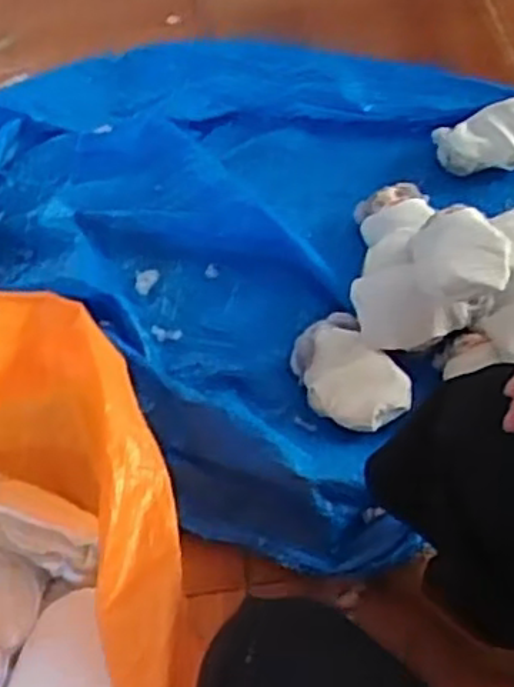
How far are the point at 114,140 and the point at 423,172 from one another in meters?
0.529

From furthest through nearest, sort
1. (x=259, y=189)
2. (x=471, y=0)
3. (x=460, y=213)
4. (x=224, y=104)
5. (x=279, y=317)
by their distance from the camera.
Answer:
(x=471, y=0)
(x=224, y=104)
(x=259, y=189)
(x=279, y=317)
(x=460, y=213)

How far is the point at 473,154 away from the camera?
1323mm

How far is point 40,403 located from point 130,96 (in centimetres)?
69.1

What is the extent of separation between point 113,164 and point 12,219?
0.615 feet

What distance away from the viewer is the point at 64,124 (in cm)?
149.5

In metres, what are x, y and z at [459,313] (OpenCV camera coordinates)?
(0.269, -0.040, 1.115)

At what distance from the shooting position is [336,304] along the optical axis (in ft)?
4.039

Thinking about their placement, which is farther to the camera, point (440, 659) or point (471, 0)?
point (471, 0)

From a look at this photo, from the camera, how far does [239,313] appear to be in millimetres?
1257

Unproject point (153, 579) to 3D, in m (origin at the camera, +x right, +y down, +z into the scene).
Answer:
(-0.088, 0.201, 0.749)

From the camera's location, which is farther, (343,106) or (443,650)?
(343,106)

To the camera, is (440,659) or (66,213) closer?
(440,659)

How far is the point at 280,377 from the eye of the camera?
1180 mm

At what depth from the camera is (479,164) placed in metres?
1.327

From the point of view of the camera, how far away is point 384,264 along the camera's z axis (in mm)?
1174

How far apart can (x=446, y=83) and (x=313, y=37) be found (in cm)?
49.9

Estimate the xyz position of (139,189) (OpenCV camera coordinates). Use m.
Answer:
(-0.193, -0.255, 1.411)

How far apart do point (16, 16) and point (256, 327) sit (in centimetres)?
97.6

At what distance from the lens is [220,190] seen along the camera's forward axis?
4.539ft

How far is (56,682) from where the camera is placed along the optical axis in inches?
32.55

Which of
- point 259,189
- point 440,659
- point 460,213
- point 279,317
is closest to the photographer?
point 440,659

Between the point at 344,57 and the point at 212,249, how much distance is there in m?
0.502
